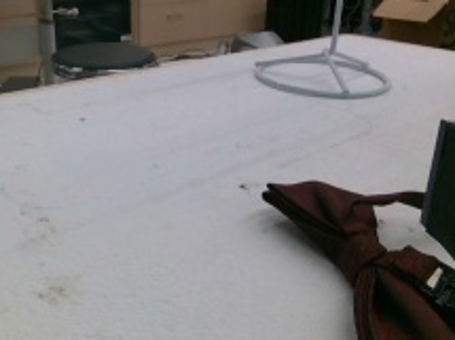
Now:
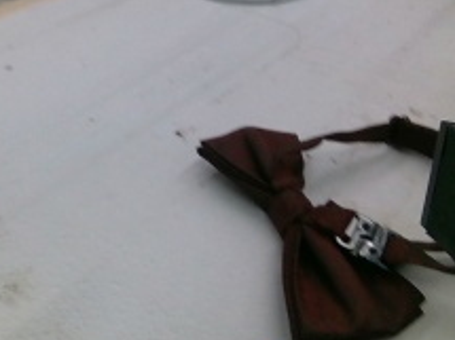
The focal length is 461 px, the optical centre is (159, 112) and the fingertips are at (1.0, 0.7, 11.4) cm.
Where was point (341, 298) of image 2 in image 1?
out of view
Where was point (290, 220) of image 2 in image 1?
[363, 263]
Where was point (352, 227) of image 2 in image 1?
[436, 277]
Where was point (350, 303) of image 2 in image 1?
out of view
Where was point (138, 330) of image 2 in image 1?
out of view
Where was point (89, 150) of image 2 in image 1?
[151, 189]
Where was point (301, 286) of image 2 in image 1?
[377, 326]
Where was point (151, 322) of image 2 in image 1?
out of view
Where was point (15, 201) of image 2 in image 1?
[72, 220]
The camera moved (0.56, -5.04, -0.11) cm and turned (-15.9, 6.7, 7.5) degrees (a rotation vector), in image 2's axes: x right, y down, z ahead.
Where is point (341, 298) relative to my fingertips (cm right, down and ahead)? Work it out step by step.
Match in image 1: out of view, so can't triangulate
Depth ≈ 17.1 cm
Right of the camera = (x − centre x) × depth ÷ focal length = (341 − 159) × 17.1 ÷ 461 = 6.8 cm
Down from the camera = (y − centre y) × depth ÷ focal length = (298 − 112) × 17.1 ÷ 461 = 6.9 cm
From the fingertips = (right, down, depth) − fingertips = (6.8, 6.9, 17.1) − (1.0, 0.7, 11.4) = (5.8, 6.2, 5.7) cm
Is that point where the fingertips would close? no
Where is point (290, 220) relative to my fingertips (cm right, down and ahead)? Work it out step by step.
Match in image 1: (363, 263)
Lens distortion: small
Without the rotation = (363, 263) rotated by (15.9, -6.7, -7.5) degrees = (303, 105)
Parallax in y = 105 − 220 = -115 px
Pixels from centre = 105 − 112 = -7 px
Depth = (focal length × move down − pixels from centre × move ahead) ÷ parallax = (461 × (-5.04) − (-7) × (-0.11)) ÷ (-115) = (-2323.44 − 0.77) ÷ (-115) = -2324.21 ÷ (-115) = 20.2 cm
Right of the camera = (x − centre x) × depth ÷ focal length = (290 − 159) × 20.2 ÷ 461 = 5.7 cm
Down from the camera = (y − centre y) × depth ÷ focal length = (220 − 112) × 20.2 ÷ 461 = 4.7 cm
From the fingertips = (right, down, depth) − fingertips = (5.7, 4.7, 20.2) − (1.0, 0.7, 11.4) = (4.7, 4.0, 8.8) cm
Is that point where the fingertips would close? no
